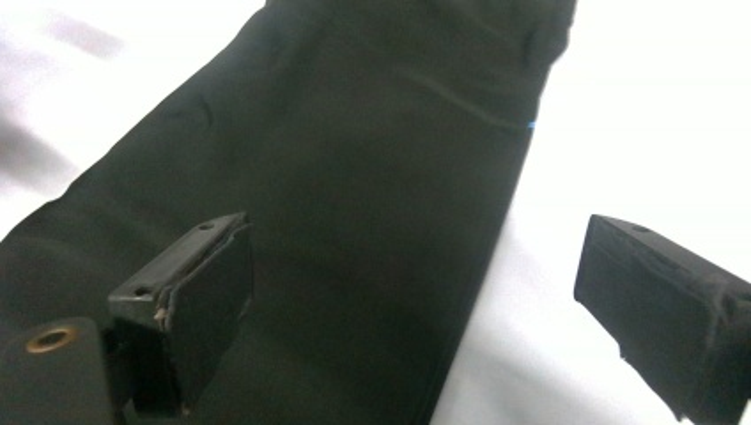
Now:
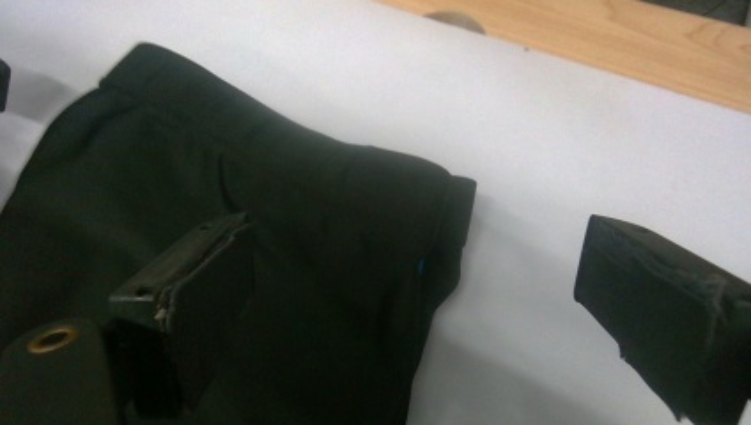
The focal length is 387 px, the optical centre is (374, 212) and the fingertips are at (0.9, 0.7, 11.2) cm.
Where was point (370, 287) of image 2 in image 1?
[518, 33]
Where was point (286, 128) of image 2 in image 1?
out of view
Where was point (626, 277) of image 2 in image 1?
out of view
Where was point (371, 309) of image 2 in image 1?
[514, 48]
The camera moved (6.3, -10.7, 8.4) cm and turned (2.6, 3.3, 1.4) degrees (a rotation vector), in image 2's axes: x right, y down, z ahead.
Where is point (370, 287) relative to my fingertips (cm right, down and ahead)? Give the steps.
In image 1: (518, 33)
Lens distortion: small
Corrected for the turn = (518, 33) rotated by (-2.6, -3.3, -1.4) degrees = (487, 54)
Shift in y = 54 - 287 = -233 px
Pixels from centre = 54 - 212 = -158 px
Depth = (focal length * move down - pixels from centre * move ahead) / shift = (387 * (-10.7) - (-158) * 8.4) / (-233) = (-4140.9 - (-1327.2)) / (-233) = -2813.7 / (-233) = 12.1 cm
Right of the camera = (x - centre x) * depth / focal length = (370 - 374) * 12.1 / 387 = -0.1 cm
Down from the camera = (y - centre y) * depth / focal length = (287 - 212) * 12.1 / 387 = 2.3 cm
Offset = (right, down, depth) - fingertips = (-0.1, 2.3, 12.1) - (0.9, 0.7, 11.2) = (-1.0, 1.6, 0.9) cm
Would closing now pinch that exact spot? no
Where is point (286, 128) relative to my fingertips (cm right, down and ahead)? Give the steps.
In image 1: out of view, so can't triangulate
Estimated depth: about 16.1 cm
Right of the camera = (x - centre x) * depth / focal length = (286 - 374) * 16.1 / 387 = -3.7 cm
Down from the camera = (y - centre y) * depth / focal length = (128 - 212) * 16.1 / 387 = -3.5 cm
Offset = (right, down, depth) - fingertips = (-3.7, -3.5, 16.1) - (0.9, 0.7, 11.2) = (-4.6, -4.2, 4.9) cm
Would closing now pinch that exact spot? no
